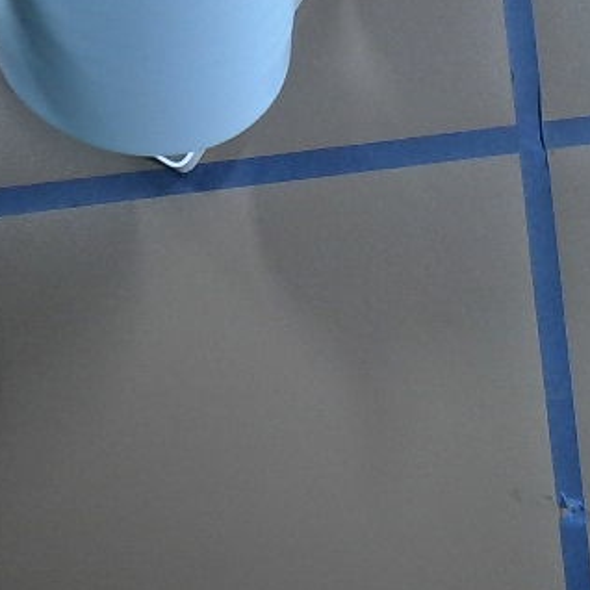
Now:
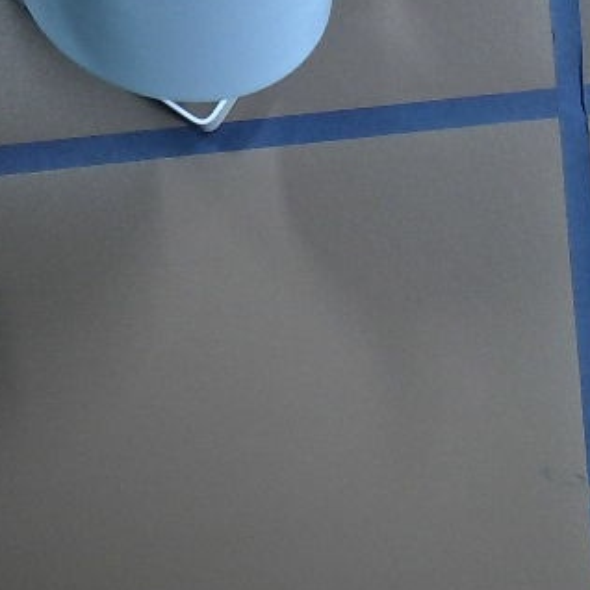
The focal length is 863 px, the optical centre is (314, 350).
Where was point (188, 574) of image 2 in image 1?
out of view
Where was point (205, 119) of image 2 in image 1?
[179, 162]
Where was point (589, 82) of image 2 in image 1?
[547, 119]
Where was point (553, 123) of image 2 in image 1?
[514, 159]
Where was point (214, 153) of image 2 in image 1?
[189, 193]
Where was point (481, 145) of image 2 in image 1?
[445, 181]
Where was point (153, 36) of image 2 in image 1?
[115, 98]
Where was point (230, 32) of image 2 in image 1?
[188, 93]
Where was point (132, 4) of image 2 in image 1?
[95, 71]
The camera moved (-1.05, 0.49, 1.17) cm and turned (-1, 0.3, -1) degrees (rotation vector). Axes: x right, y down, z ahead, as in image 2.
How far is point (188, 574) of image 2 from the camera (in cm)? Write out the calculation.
In image 1: out of view, so can't triangulate
Depth by eye ≈ 29.7 cm
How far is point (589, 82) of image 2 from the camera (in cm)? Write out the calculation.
In image 1: (547, 119)
Lens distortion: small
Without the rotation = (547, 119) rotated by (1, -0.3, 1) degrees = (547, 107)
Parallax in x = 547 - 589 = -42 px
Pixels from centre = 547 - 314 = 233 px
Depth = (focal length * move right - pixels from centre * move ahead) / parallax = (863 * (-1.05) - 233 * 1.17) / (-42) = (-906.15 - 272.61) / (-42) = -1178.76 / (-42) = 28.1 cm
